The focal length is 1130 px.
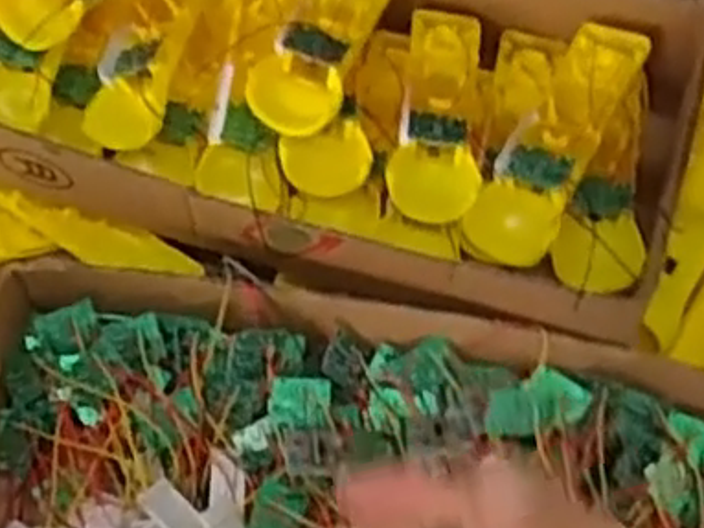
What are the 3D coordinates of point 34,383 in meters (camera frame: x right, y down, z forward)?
(-0.178, 0.067, 0.619)

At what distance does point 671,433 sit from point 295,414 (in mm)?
208

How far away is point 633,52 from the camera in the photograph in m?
0.672

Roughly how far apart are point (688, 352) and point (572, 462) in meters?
0.122

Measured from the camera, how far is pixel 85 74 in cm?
66.3

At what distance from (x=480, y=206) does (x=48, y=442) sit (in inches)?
10.82

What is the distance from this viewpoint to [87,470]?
608 mm

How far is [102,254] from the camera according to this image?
2.267ft

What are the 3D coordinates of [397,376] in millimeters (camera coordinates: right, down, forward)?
(26, 64, 640)

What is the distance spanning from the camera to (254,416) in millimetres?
607

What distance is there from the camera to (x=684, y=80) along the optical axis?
2.224 feet

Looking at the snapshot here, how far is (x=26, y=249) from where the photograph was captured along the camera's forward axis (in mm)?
702

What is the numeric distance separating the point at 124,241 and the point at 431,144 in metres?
0.197

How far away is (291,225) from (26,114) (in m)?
0.165

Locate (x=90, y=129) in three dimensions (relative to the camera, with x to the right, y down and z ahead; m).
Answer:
(-0.149, -0.076, 0.639)

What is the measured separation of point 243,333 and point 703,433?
0.260 m

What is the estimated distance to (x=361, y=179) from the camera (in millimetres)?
645

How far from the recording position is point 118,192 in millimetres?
643
